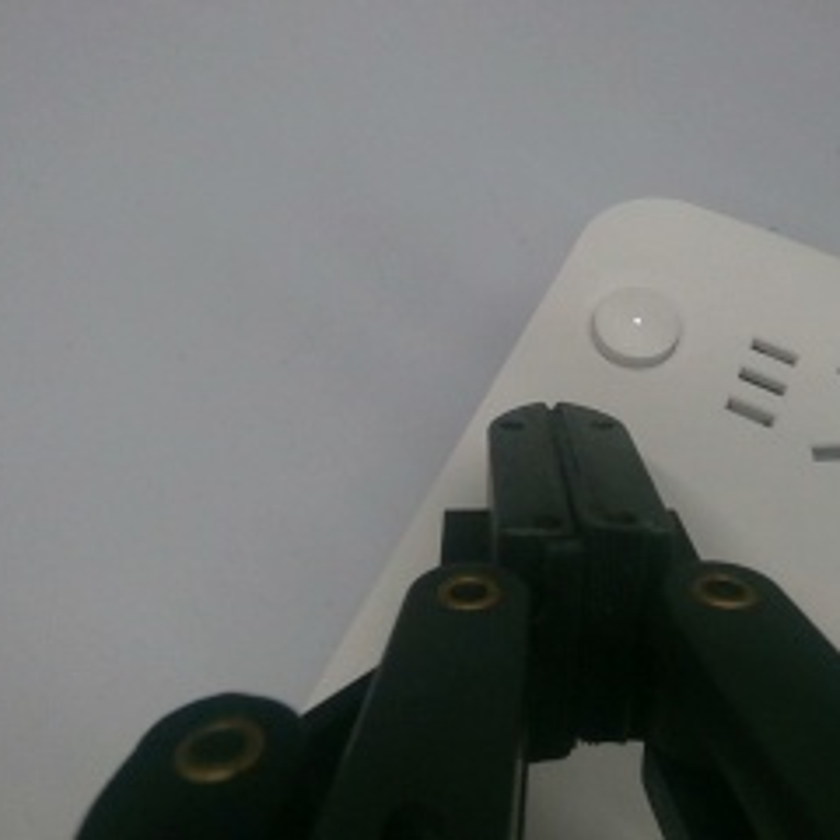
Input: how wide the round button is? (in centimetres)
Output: 1.5 centimeters
